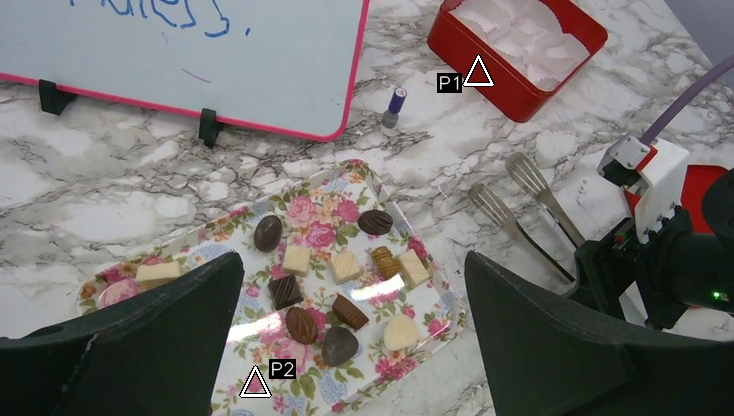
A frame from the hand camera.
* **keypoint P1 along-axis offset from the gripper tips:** 37.0 cm
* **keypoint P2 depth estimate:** 32.3 cm
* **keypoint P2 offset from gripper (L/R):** left 9.2 cm
